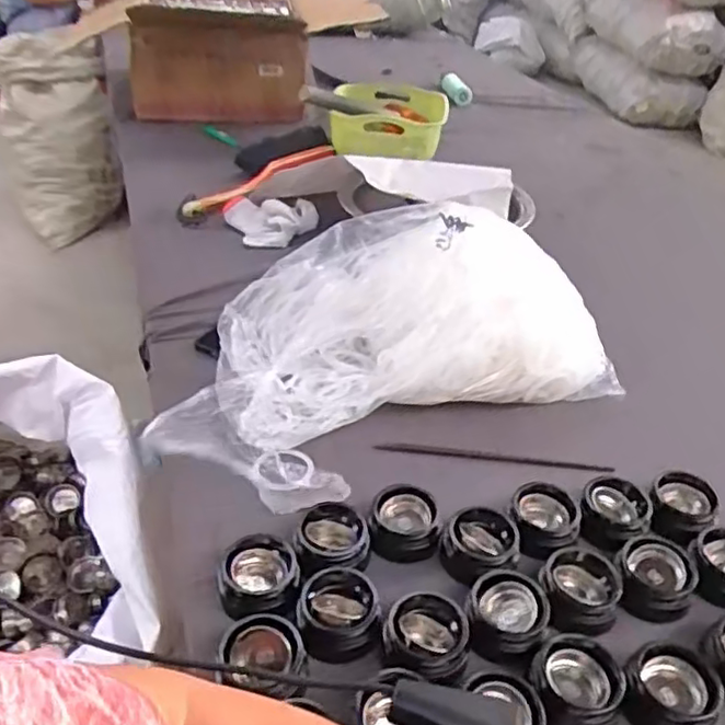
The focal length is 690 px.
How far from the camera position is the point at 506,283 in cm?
68.9

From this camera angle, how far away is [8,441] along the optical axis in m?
1.05

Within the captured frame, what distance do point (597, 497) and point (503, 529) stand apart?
0.350ft

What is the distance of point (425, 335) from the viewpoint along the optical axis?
67.5 cm

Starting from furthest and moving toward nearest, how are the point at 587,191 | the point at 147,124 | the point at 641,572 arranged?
1. the point at 147,124
2. the point at 587,191
3. the point at 641,572

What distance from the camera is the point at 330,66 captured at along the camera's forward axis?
8.899 feet

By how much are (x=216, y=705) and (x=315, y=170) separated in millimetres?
953

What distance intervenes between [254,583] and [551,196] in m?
1.02

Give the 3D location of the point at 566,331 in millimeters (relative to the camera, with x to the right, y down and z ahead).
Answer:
(216, -33, 728)

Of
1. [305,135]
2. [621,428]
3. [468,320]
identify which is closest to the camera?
[468,320]

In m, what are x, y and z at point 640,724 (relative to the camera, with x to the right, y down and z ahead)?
(0.196, 0.255, 0.486)

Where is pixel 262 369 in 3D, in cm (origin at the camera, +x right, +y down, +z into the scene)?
(-10.5, 0.7, 72.3)

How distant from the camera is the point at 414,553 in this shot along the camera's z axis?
1.961 ft

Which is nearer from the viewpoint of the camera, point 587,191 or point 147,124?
point 587,191

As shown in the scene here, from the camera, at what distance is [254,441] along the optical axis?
0.69 metres

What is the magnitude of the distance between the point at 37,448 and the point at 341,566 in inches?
27.41

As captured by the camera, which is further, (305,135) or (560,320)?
(305,135)

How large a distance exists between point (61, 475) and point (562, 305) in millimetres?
762

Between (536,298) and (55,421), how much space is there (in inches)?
22.75

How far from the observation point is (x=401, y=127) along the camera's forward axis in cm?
139.3

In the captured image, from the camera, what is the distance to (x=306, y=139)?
4.913ft

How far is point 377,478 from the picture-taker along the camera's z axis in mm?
720

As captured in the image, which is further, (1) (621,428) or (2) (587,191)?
(2) (587,191)
